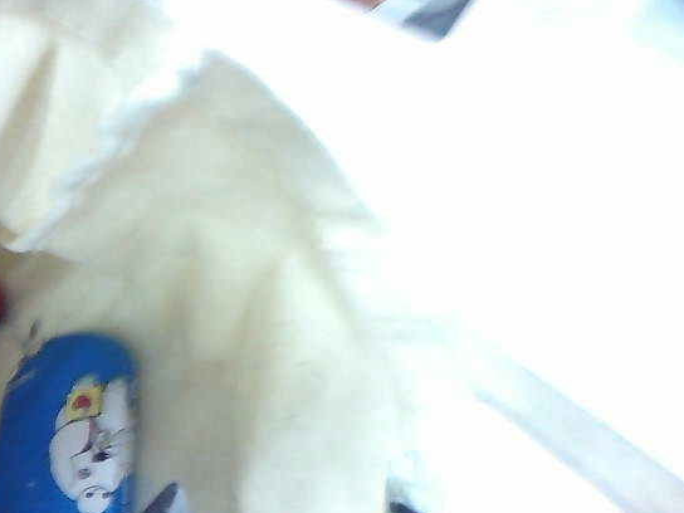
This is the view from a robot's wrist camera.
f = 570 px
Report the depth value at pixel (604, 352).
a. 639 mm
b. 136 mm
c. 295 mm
c
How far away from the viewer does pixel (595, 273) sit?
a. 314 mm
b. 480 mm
a
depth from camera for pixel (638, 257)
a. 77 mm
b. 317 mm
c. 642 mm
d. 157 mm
b
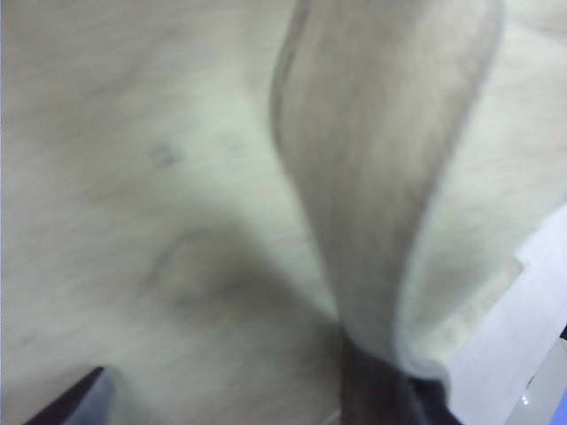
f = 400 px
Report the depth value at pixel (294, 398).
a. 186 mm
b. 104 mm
a
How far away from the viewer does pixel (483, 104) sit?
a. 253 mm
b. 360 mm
a
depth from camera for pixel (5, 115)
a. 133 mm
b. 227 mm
a
